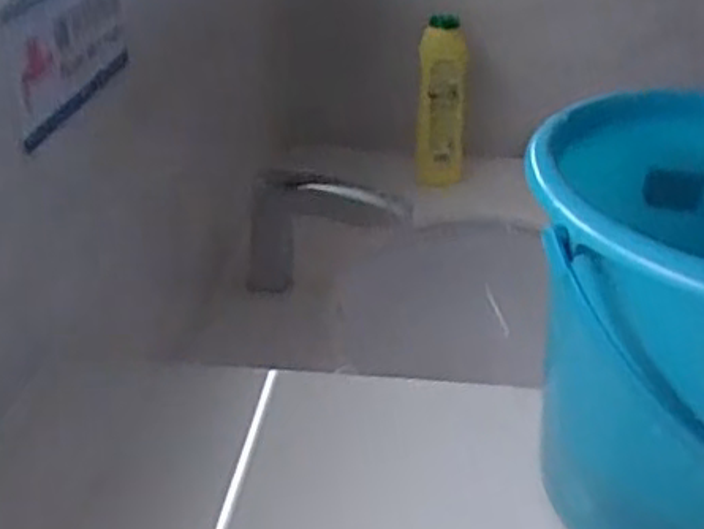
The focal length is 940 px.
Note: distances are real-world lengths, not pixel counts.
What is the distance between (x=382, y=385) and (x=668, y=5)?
85.0cm

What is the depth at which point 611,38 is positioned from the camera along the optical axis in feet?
4.210

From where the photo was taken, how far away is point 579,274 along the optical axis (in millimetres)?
435

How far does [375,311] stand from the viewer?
4.014ft

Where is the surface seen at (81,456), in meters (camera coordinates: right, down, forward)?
(-0.177, 0.126, 0.644)

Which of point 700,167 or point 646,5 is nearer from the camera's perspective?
point 700,167

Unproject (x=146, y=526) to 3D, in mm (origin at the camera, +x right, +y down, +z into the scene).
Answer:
(-139, 178, 663)

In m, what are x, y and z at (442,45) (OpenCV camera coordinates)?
(0.123, -0.300, 1.268)

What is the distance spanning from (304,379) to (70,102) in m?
0.253

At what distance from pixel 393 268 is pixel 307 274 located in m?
0.127

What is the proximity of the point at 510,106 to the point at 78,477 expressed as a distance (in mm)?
889

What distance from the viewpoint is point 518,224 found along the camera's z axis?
129.1cm

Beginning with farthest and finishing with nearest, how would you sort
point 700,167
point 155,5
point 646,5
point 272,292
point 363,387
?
1. point 646,5
2. point 272,292
3. point 155,5
4. point 363,387
5. point 700,167

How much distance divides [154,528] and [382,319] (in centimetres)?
60.7

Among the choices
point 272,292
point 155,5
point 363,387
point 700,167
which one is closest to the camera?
point 700,167

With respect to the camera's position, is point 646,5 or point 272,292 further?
point 646,5

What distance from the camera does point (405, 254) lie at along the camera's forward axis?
120.9cm

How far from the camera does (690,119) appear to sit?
58.3 cm

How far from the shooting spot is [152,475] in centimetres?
67.1

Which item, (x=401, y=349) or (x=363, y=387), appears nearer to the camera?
(x=363, y=387)

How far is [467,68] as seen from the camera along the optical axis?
1295 mm

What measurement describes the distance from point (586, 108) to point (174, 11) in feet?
1.999

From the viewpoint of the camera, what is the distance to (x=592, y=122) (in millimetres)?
550
